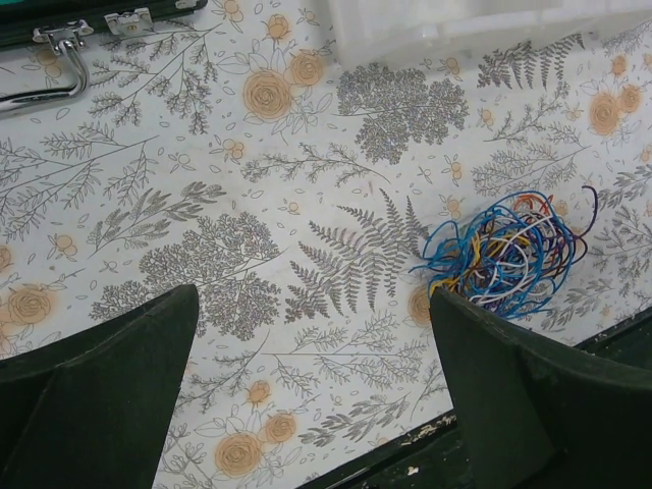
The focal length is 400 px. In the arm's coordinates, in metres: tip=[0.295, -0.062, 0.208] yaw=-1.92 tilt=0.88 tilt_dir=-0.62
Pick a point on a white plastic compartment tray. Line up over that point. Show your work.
White plastic compartment tray: pixel (403, 36)
Spot straight below the gripper: (247, 261)
Gap right in the picture ≈ 0.101 m
Gap up in the picture ≈ 0.164 m
Picture right, in the arm's axes = (cos(yaw), sin(yaw)) = (cos(-1.92), sin(-1.92)) = (-0.342, -0.940)
Picture up, in the arm's axes = (-sin(yaw), cos(yaw)) = (0.940, -0.342)
Move = gap right × picture right + gap up × picture up = 0.101 × (-0.342, -0.940) + 0.164 × (0.940, -0.342) = (0.120, -0.151) m
Goal = tip + move = (0.295, -0.062) + (0.120, -0.151) = (0.415, -0.213) m
Length of the move = √(0.120² + (-0.151)²) = 0.193 m
Lined up before the move (within 0.02 m)? 0.193 ≥ 0.02, so no
